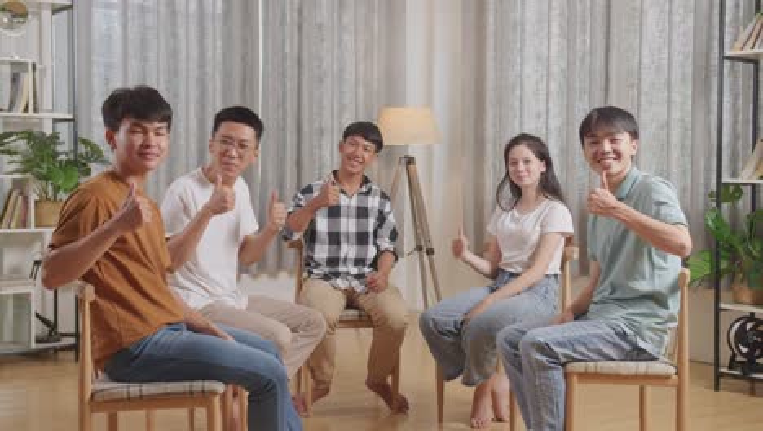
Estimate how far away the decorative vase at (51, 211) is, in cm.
512.5
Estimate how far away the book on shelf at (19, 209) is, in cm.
510.2
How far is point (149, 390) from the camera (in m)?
2.531
